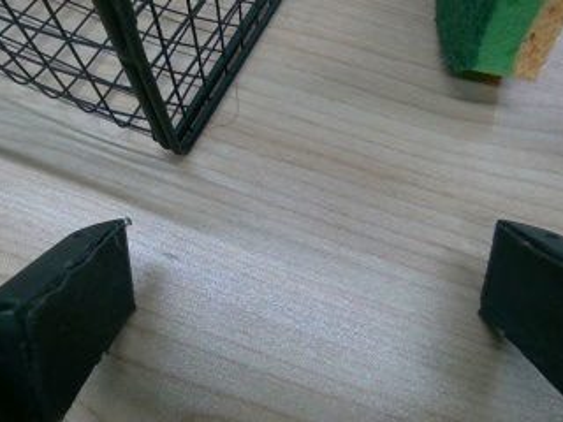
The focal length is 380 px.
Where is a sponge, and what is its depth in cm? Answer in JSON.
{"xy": [498, 34], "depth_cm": 11.0}
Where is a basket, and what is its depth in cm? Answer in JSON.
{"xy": [141, 58], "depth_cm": 8.1}
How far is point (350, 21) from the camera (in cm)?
14.3
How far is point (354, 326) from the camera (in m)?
0.096
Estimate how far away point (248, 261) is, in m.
0.103
